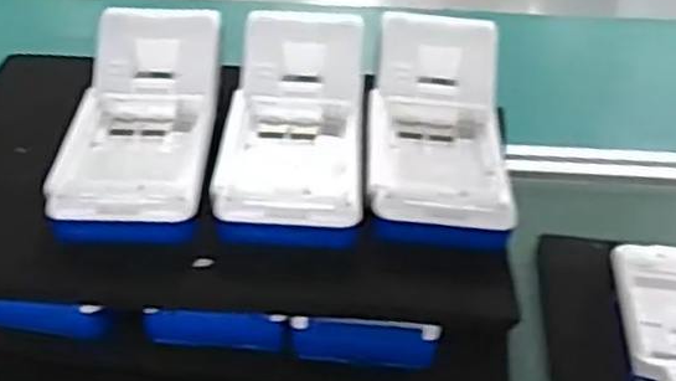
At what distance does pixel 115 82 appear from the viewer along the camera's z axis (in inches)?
21.60

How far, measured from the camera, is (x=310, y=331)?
1.543 feet

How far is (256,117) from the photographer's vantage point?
1.809 feet

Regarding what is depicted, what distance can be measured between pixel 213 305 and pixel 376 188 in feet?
0.357

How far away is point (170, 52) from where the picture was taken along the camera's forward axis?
55.6 cm

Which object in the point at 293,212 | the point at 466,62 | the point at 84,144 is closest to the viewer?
the point at 293,212

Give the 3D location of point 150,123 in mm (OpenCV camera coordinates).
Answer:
(-118, -42, 549)

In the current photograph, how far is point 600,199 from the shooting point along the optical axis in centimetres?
140.5

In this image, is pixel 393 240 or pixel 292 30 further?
pixel 292 30

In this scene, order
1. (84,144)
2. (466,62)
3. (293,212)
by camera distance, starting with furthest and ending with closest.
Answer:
(466,62) → (84,144) → (293,212)

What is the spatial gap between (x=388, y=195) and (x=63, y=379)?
226 mm

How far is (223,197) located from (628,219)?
1.062 metres

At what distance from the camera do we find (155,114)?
21.76 inches

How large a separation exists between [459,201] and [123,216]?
7.03 inches

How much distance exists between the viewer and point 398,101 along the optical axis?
22.00 inches

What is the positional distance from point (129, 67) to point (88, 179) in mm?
102

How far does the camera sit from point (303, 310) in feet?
1.532

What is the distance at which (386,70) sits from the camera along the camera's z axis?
1.874ft

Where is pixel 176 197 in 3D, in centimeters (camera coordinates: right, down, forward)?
(-8.6, 0.4, 46.3)

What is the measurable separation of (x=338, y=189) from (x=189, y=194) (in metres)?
0.080

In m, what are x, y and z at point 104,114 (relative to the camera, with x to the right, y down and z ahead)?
(-0.146, -0.047, 0.544)

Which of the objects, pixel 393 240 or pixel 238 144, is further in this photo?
pixel 238 144
